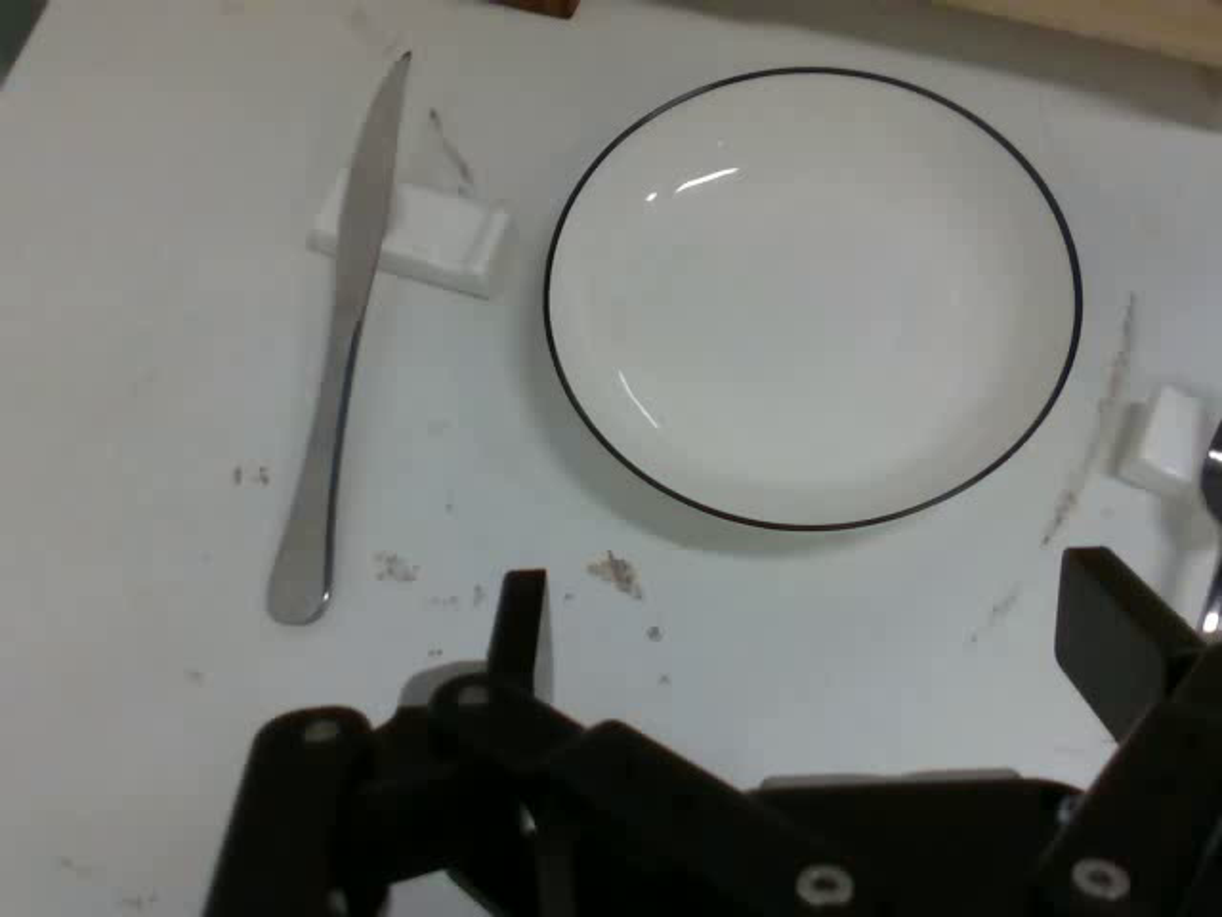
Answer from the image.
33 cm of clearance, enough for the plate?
Yes
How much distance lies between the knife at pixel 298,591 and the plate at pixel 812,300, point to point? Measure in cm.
21
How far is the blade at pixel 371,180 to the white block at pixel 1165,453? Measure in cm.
31
